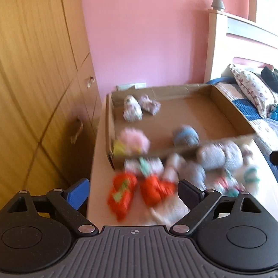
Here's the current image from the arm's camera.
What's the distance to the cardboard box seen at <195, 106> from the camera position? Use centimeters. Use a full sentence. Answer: Looking through the camera, the cardboard box seen at <195, 106> is about 42.4 cm away.
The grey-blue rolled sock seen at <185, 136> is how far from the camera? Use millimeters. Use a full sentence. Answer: The z-distance from the camera to the grey-blue rolled sock seen at <185, 136> is 291 mm.
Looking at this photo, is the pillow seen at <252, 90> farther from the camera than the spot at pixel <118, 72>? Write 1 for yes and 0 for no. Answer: 0
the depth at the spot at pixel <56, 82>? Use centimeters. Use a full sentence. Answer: From where the picture was taken, the spot at pixel <56, 82> is about 33.9 cm away.
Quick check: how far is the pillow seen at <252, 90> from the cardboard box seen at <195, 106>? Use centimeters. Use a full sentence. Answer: The straight-line distance between the pillow seen at <252, 90> and the cardboard box seen at <195, 106> is 49.0 cm.
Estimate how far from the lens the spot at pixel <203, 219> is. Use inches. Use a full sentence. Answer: The spot at pixel <203, 219> has a depth from the camera of 2.5 in.
